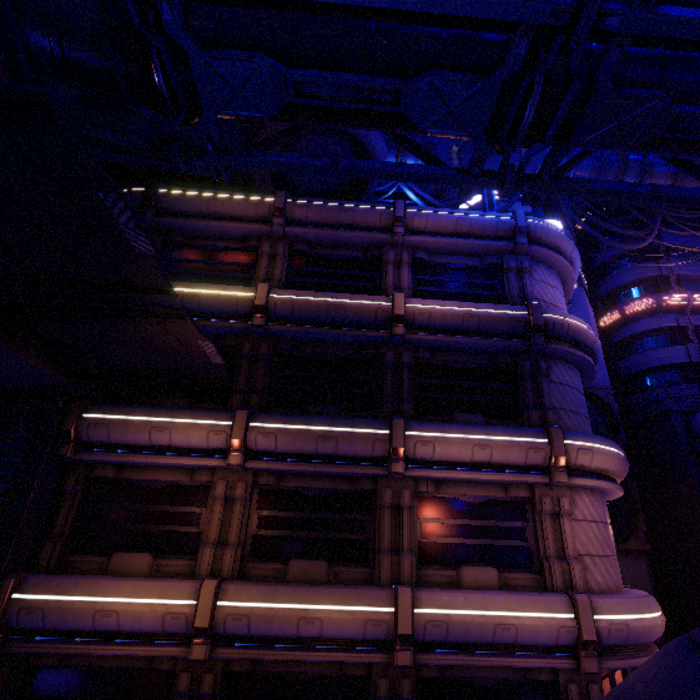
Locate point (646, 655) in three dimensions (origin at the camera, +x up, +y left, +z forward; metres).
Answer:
(-8.52, -8.27, 10.51)

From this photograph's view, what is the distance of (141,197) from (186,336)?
952cm

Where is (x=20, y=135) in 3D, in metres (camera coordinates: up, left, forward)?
(2.68, 4.12, 5.29)

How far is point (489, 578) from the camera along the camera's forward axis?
11.3 m

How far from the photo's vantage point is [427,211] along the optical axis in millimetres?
16438

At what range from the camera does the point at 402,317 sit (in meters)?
14.0

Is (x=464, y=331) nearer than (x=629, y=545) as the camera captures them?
Yes

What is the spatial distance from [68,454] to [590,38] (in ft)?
48.4

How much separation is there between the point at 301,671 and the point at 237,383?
8.48m

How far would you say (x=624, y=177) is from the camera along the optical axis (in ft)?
93.3

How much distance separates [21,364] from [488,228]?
1601 centimetres

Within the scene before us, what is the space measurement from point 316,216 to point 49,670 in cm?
1621

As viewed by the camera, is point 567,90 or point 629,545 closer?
point 567,90

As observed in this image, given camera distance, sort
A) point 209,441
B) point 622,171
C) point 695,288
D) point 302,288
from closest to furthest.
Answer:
point 209,441 < point 302,288 < point 622,171 < point 695,288

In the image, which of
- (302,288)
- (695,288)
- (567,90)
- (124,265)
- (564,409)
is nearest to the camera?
(567,90)

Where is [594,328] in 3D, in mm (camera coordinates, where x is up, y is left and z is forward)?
(1391, -16377, 25995)

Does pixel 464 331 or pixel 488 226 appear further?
pixel 488 226

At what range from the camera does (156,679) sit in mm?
10457

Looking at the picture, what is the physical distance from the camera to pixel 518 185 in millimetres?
6137

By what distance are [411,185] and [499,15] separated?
1088 inches

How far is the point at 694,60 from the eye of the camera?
5.38m

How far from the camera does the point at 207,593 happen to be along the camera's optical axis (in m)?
10.2

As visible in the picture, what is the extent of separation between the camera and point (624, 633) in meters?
10.1
